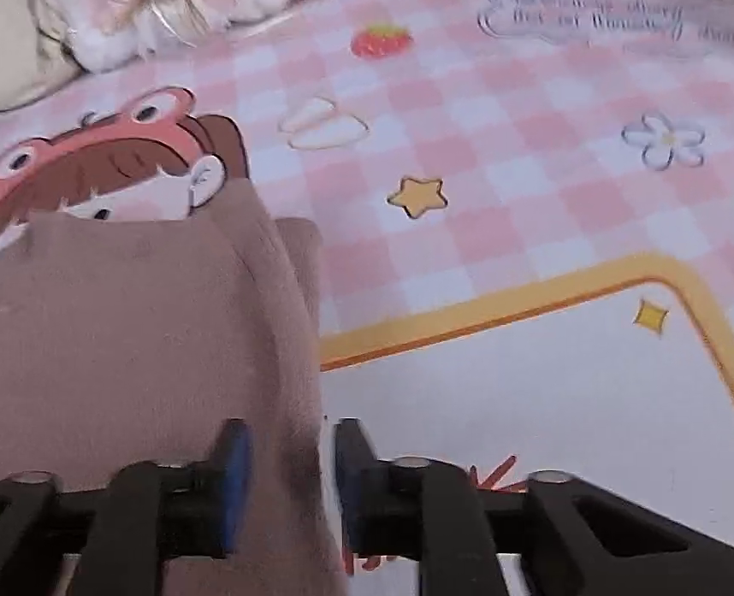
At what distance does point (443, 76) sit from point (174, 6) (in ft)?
0.59

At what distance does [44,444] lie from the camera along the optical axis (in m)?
0.19

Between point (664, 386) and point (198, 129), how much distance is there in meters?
0.27

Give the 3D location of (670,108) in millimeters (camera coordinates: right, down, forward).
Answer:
(159, -95, 294)

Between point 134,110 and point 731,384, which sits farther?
point 134,110

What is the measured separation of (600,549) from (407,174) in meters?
0.23

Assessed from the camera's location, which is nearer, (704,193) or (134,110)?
(704,193)

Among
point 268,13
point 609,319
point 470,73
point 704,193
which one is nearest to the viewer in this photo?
point 609,319

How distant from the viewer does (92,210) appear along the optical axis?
0.30 meters

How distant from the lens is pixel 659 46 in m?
0.33

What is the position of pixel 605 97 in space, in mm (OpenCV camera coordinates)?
(126, -102, 304)

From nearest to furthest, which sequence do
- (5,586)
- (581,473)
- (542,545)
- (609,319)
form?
(5,586) → (542,545) → (581,473) → (609,319)

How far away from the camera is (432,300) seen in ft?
0.79

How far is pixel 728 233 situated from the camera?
240mm

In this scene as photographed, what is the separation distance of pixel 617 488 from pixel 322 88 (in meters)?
0.25

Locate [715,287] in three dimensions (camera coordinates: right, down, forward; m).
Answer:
(0.139, -0.003, 0.226)

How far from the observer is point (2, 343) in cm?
22.0

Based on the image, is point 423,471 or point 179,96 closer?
point 423,471

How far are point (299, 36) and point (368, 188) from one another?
0.16 m

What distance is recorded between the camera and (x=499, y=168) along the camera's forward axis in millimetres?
281

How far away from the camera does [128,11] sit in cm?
36.2

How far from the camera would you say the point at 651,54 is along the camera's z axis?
1.062 feet

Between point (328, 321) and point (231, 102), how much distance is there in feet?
0.56
